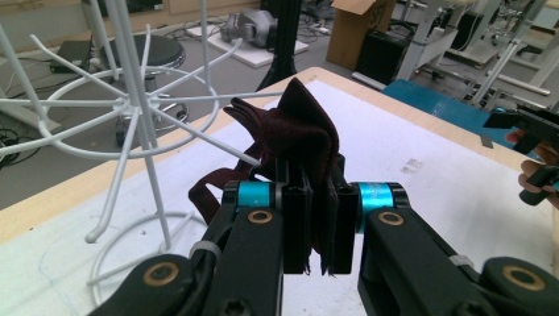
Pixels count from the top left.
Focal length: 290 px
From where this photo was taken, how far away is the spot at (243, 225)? approximately 0.068m
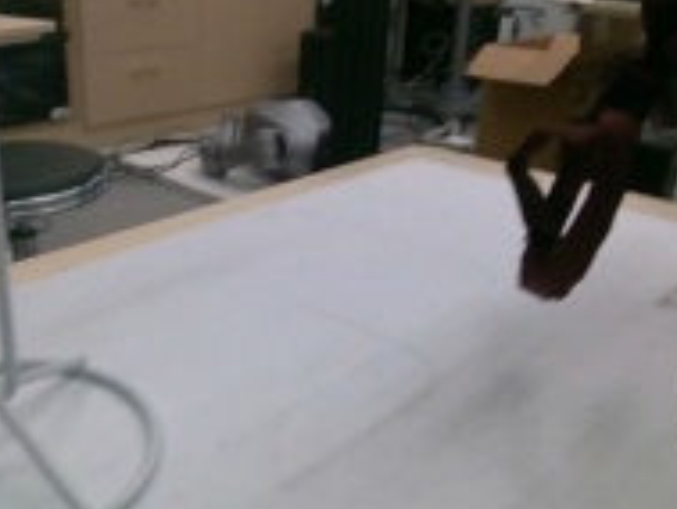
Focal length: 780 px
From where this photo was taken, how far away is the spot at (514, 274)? approximately 0.524m
